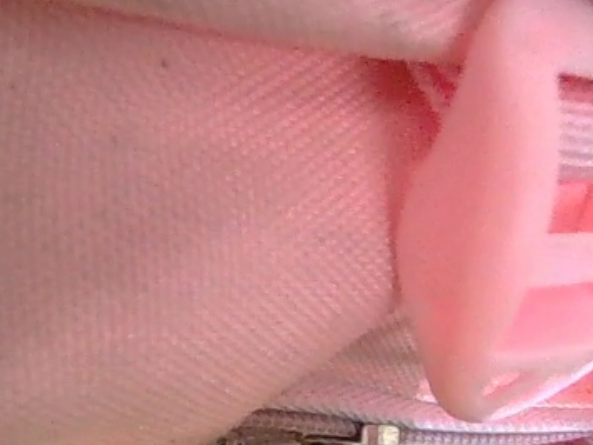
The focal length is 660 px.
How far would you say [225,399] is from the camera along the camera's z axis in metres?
0.07

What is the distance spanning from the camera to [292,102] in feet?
0.20

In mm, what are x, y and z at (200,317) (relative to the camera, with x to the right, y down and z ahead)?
(-9, 9, 60)

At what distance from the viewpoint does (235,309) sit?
6.2cm

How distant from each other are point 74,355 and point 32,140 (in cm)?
1.9

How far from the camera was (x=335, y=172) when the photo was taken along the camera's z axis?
0.211 feet

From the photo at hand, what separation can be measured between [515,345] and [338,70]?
0.106 ft

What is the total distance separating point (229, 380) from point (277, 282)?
0.036 feet

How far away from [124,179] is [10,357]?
18mm

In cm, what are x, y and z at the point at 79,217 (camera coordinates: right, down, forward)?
(-1.9, 0.0, 5.4)

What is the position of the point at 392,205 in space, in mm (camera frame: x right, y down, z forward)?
(9, -2, 68)

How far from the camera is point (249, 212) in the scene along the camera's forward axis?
61 mm

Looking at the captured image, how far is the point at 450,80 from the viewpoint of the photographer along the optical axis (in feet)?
0.21

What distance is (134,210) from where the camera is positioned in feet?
0.18

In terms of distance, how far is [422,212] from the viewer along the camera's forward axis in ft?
0.22

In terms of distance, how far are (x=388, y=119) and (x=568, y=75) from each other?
16 mm

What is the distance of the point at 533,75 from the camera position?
0.06 m
